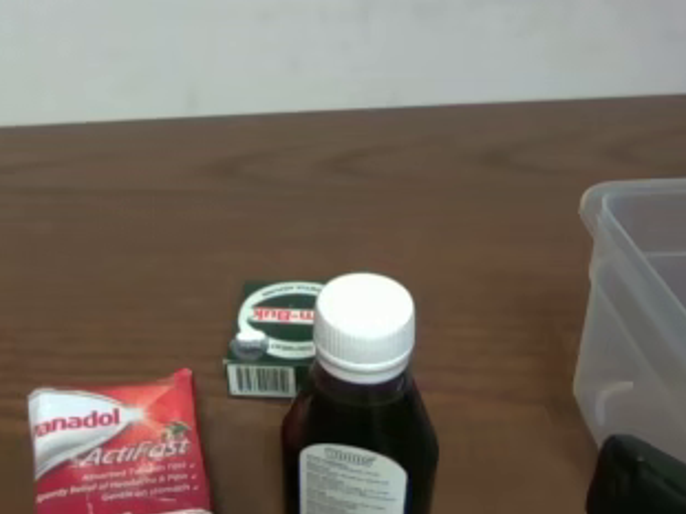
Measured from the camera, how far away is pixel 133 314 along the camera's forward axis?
0.384 meters

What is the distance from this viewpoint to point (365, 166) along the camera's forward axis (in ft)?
1.746

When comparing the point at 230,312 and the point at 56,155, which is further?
the point at 56,155

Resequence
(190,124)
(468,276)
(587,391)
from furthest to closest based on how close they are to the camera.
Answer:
(190,124) → (468,276) → (587,391)

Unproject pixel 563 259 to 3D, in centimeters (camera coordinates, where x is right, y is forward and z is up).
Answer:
(12.4, 43.7, -0.1)

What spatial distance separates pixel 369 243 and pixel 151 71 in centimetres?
26.2

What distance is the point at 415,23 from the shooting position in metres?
0.582

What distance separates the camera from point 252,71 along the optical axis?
588mm

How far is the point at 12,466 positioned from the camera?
0.295 meters

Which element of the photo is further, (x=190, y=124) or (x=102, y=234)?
(x=190, y=124)

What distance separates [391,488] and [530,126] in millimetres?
413

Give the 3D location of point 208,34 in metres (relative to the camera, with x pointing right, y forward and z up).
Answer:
(-0.110, 0.566, 0.181)

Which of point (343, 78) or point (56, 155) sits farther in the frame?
point (343, 78)

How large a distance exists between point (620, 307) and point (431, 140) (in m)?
0.313

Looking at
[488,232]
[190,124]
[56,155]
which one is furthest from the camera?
[190,124]

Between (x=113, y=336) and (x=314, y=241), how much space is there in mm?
139

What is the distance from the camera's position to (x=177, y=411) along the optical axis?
0.280m

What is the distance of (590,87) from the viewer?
24.85 inches

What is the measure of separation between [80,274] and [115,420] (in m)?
0.166

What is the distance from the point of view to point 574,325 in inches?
15.26

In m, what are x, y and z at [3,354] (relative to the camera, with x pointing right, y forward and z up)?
(-0.176, 0.352, -0.051)

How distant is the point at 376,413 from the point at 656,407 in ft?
0.332

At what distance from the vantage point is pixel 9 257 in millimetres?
425
